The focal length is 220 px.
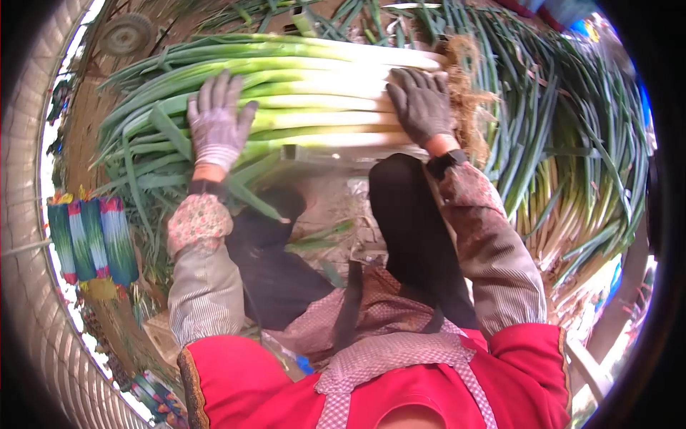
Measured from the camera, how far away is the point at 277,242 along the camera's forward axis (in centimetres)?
44.9

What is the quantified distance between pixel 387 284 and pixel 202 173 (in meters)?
0.379

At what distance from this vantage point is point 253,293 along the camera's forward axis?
32.8 cm

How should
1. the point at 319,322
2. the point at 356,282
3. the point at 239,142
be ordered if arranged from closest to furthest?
the point at 239,142 → the point at 319,322 → the point at 356,282

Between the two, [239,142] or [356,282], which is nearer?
[239,142]

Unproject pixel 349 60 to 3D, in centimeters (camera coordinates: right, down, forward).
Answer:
(4.0, -28.5, 36.0)

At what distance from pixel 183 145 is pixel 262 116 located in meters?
0.152

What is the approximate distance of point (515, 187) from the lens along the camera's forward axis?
519mm

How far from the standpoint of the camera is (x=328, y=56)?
0.354 m

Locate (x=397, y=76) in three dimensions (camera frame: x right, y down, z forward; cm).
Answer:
(12.1, -22.5, 32.0)

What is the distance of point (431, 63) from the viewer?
34.3 centimetres

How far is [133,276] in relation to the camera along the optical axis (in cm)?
117.4

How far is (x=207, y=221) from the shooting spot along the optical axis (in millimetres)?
264

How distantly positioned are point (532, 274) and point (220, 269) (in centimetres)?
40.7

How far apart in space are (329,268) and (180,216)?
24.66 inches

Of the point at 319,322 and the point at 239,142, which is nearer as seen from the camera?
the point at 239,142

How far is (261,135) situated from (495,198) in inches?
16.04

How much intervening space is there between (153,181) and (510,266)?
640 mm

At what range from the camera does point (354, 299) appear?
394 mm

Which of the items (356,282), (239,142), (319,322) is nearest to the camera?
(239,142)

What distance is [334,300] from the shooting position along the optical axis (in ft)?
1.232

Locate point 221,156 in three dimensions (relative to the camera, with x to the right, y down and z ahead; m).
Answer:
(-0.164, -0.077, 0.303)
